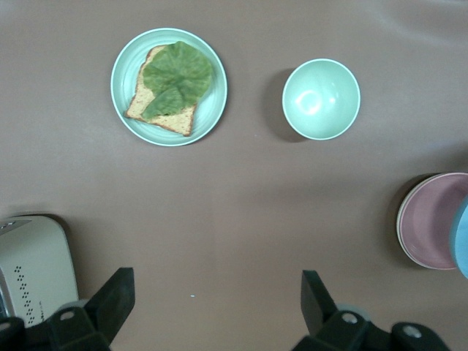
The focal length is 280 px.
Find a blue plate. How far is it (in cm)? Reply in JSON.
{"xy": [130, 58], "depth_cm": 48.9}
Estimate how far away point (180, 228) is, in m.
0.547
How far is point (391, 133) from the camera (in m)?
0.549
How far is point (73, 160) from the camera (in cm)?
51.7
